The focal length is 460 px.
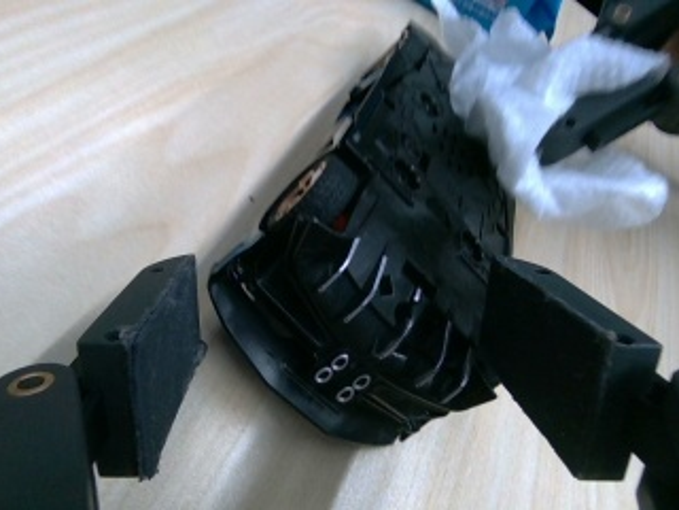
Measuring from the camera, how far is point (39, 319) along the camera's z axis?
9.7cm

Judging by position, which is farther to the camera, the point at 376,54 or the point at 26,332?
the point at 376,54

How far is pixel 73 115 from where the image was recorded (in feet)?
0.414

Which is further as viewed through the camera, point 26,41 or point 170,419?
point 26,41

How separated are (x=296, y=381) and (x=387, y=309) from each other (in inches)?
1.07

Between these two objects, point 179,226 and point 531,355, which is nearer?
point 531,355

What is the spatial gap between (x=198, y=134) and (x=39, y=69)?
0.049m

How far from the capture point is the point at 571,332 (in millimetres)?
74

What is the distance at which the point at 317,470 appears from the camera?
111mm

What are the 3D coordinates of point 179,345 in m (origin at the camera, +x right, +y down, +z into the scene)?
(-0.029, 0.016, 0.081)

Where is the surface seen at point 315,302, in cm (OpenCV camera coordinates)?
(-0.5, 1.0, 9.7)

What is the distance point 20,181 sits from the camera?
11.0 centimetres

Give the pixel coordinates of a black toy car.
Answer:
(382, 266)

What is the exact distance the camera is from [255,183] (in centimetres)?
14.6

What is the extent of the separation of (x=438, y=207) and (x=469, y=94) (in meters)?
0.049

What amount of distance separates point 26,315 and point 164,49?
4.14 inches

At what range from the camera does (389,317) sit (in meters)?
0.104

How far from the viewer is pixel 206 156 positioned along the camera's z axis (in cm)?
14.3
